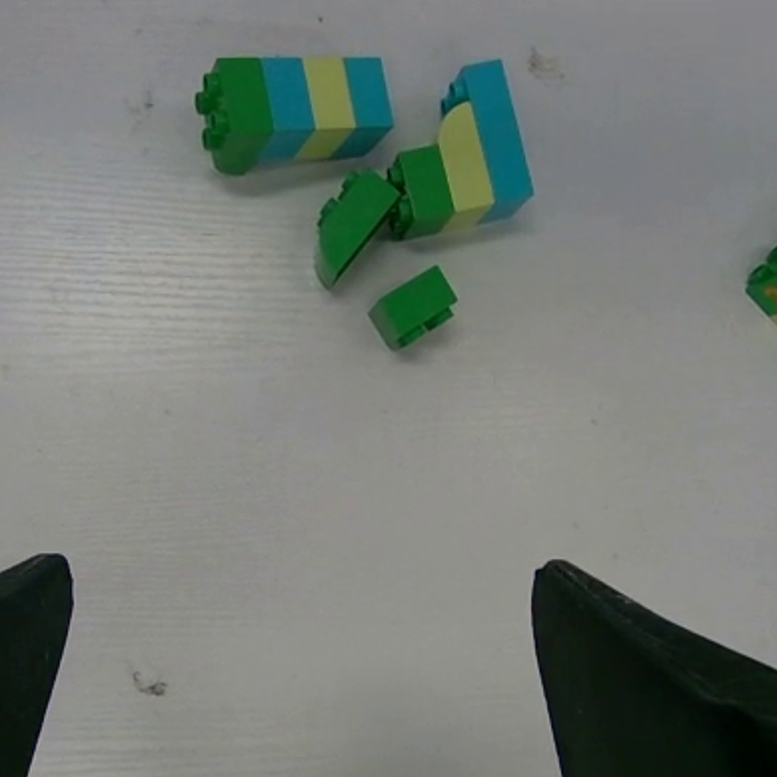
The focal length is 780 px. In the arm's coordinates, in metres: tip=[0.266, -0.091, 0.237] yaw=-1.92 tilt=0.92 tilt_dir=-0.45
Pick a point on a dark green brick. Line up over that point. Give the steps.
Dark green brick: at (232, 102)
Where the gripper would land: (250, 535)
Error right in the image ~ -0.011 m
Error up in the image ~ 0.178 m
Image right, in the arm's axes = (cos(yaw), sin(yaw)) = (cos(-1.92), sin(-1.92)) = (-0.342, -0.940)
Image up, in the arm's axes = (-sin(yaw), cos(yaw)) = (0.940, -0.342)
Move = error right * image right + error up * image up = -0.011 * (-0.342, -0.940) + 0.178 * (0.940, -0.342) = (0.171, -0.051) m
Target = tip + move = (0.266, -0.091) + (0.171, -0.051) = (0.437, -0.142) m
Length of the move = sqrt(0.171**2 + (-0.051)**2) = 0.178 m
Already lined up (within 0.02 m)? 0.178 >= 0.02, so no
